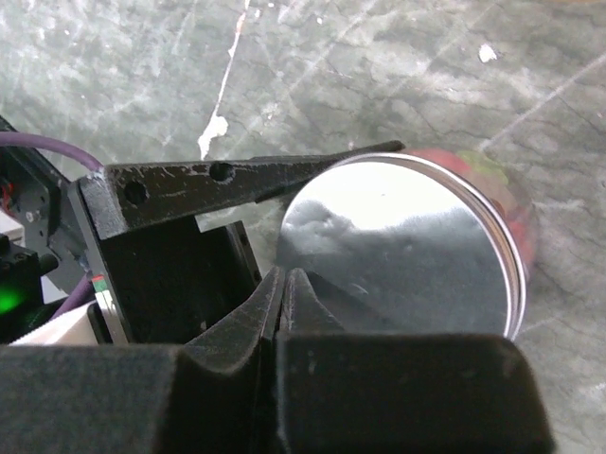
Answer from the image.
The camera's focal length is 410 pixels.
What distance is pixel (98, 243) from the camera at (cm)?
It's 12.7 cm away.
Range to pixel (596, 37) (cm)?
Around 13.6 cm.
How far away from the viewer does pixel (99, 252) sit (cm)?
Roughly 12.7 cm.
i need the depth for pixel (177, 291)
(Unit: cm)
Maybe 15.1 cm.
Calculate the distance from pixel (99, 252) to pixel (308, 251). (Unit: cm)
About 6.7 cm apart.
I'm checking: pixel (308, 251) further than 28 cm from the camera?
No
